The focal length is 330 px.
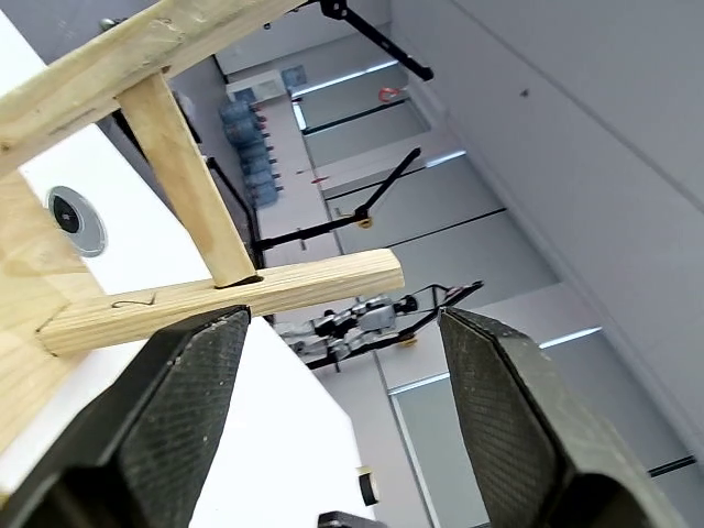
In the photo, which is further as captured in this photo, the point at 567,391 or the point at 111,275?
the point at 111,275

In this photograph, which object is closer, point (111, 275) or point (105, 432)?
point (105, 432)

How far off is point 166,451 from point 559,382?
0.234ft

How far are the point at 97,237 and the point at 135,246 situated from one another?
0.169 feet

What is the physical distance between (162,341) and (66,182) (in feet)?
0.979

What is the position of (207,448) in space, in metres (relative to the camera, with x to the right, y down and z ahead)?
(-0.036, 0.040, 0.083)

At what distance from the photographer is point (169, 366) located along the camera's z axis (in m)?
0.063

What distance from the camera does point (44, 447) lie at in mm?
186

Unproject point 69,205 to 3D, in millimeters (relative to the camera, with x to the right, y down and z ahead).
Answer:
(-227, -67, 268)

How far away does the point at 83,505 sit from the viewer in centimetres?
5.2

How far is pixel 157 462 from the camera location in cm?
6.0

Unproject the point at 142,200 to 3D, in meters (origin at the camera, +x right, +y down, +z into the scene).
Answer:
(-0.237, -0.099, 0.379)

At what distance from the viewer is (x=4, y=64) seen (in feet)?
0.776

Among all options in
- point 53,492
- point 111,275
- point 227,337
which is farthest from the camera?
point 111,275

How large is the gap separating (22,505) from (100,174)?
36.5 cm

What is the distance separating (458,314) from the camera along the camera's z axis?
0.315ft

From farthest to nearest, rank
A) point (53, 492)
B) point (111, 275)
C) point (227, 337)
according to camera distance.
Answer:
point (111, 275)
point (227, 337)
point (53, 492)

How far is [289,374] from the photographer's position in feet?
2.454

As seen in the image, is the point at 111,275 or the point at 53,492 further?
the point at 111,275

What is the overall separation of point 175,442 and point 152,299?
14.6 centimetres

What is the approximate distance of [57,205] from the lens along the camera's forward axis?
0.840ft

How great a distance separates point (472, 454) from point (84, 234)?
12.84 inches

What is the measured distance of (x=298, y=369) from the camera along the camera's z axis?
0.826 meters
